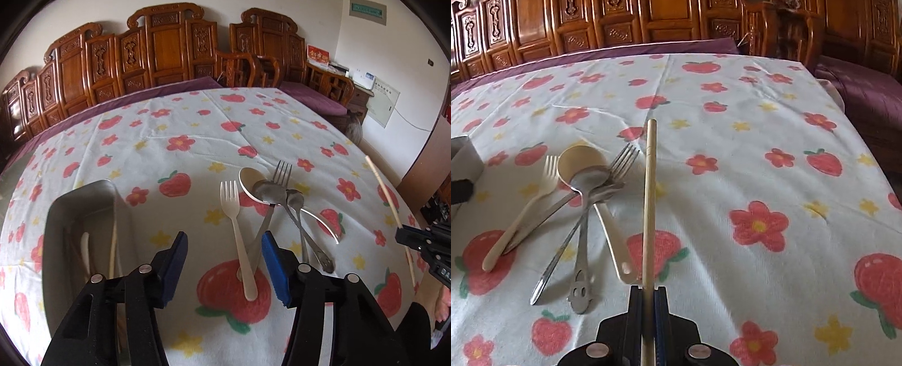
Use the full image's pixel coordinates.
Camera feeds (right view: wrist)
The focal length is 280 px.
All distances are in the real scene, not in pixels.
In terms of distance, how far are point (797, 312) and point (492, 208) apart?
1.075ft

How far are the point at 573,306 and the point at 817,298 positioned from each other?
0.192m

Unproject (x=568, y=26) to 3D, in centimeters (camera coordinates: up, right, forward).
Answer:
(79.9, -50.0, 116.9)

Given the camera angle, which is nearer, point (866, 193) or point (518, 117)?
point (866, 193)

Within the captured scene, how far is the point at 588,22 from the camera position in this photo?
3.789ft

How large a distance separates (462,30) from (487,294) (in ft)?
5.987

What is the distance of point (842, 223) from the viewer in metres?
0.241

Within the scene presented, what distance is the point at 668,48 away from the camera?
1059 millimetres

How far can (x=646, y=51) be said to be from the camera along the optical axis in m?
1.042

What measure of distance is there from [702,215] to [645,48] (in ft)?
3.391

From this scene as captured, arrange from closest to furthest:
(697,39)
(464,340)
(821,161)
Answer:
(464,340), (821,161), (697,39)

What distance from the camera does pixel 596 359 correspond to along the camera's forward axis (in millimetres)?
66

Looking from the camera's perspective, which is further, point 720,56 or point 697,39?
point 697,39

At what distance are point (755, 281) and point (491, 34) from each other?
1744 millimetres

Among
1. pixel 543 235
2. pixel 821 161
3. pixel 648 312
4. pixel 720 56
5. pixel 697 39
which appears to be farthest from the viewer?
pixel 697 39

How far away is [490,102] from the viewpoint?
549mm

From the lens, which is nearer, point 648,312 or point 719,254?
point 648,312

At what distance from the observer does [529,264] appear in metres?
0.218

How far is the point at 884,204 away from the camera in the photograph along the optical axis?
258mm

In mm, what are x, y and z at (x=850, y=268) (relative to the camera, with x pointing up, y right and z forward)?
(-67, 155, 204)

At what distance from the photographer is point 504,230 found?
0.821 feet

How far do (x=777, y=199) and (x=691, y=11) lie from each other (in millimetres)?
1147

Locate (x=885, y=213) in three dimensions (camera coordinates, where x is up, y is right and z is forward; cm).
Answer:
(-2.3, 23.3, 24.7)
